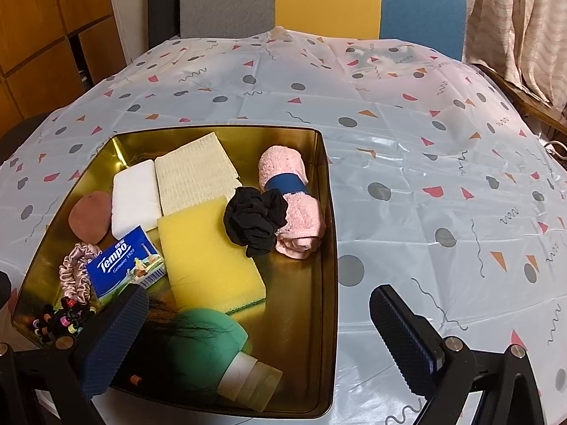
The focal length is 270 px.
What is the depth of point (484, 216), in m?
0.273
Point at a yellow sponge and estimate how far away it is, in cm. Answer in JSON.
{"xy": [208, 255], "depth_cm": 21.1}
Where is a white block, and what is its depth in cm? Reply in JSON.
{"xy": [136, 195], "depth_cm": 27.7}
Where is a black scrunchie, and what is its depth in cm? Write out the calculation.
Pixel: (257, 217)
Opposite edges: (249, 256), (259, 190)
Apparent size = √((259 - 249)² + (256 - 190)²) = 67 px
Actual size ≈ 5.1 cm
Distance from the camera = focal length × actual size / apparent size = 270 × 5.1 / 67 = 20.6 cm
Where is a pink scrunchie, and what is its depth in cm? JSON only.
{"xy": [73, 270], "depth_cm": 22.3}
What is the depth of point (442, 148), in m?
0.361
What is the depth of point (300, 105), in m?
0.435
